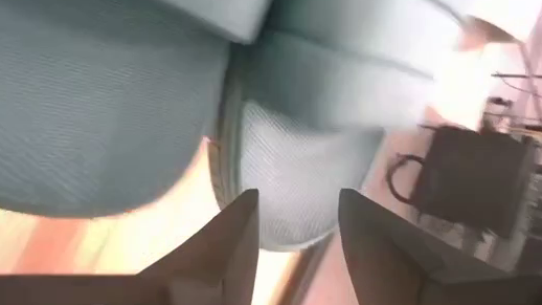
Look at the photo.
<question>Could you estimate how far the spot at x=197, y=261 is from the camera (centimetres)? Format: JSON</question>
<answer>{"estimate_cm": 6.2}</answer>
<question>What is the depth value of the spot at x=152, y=215 (centimetres)? Format: JSON</question>
<answer>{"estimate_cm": 28.5}</answer>
<question>Distance, the spot at x=43, y=103 to the spot at x=465, y=195 (centimetres)? Format: JSON</question>
<answer>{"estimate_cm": 225.1}</answer>
